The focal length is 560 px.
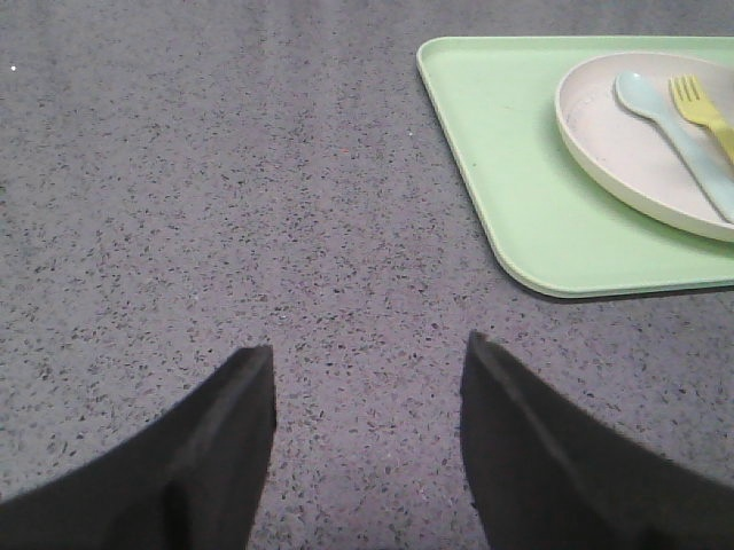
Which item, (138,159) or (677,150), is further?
(677,150)

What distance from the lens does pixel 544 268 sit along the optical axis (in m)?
0.311

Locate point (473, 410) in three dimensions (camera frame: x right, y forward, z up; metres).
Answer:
(0.020, 0.110, -0.031)

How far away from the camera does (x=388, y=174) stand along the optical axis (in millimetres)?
358

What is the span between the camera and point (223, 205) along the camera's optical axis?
327mm

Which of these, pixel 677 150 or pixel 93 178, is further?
pixel 677 150

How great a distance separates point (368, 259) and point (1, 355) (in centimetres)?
17.7

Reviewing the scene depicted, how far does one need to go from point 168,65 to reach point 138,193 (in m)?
0.142

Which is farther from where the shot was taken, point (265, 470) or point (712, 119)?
point (712, 119)

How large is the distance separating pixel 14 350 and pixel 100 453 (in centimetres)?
6.9

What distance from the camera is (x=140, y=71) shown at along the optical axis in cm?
41.5

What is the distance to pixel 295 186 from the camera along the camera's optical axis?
34.3 cm

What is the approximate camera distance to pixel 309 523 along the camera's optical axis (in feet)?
0.704

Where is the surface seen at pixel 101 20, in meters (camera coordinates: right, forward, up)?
(-0.217, 0.463, 0.187)

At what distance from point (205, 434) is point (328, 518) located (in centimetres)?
15.4

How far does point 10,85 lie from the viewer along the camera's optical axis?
39.1cm

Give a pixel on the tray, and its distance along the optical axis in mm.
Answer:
[506, 149], 382 mm

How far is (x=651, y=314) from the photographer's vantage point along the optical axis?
11.69 inches
